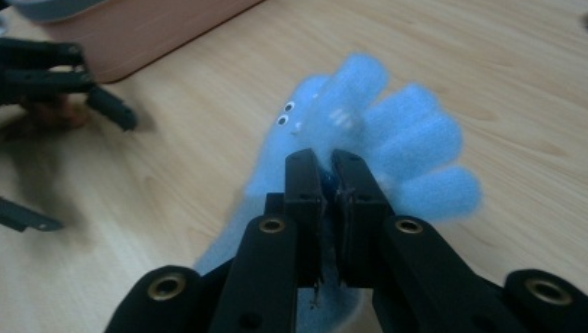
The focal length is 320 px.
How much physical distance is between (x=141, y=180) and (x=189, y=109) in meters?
0.075

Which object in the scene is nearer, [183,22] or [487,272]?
[487,272]

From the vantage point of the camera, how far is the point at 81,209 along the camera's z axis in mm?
233

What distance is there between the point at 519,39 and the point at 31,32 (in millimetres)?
503

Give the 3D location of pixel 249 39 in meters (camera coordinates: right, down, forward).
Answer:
(-0.045, -0.130, 0.320)

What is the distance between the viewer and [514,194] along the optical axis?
0.211 m

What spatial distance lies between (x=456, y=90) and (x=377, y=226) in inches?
9.22

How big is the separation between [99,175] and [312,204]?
0.770 ft

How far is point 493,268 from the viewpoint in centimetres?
18.8

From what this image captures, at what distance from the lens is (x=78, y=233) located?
0.731ft

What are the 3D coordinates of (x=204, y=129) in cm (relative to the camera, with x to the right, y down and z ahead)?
(-7.5, -3.1, 26.2)

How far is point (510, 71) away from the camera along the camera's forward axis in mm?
268

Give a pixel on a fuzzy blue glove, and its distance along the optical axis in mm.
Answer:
[388,142], 103 mm

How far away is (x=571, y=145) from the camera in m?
0.227

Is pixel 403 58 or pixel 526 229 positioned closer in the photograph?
pixel 526 229

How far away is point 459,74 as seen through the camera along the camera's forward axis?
272 millimetres

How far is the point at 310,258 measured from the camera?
0.254ft

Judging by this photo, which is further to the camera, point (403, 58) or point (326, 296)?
point (403, 58)
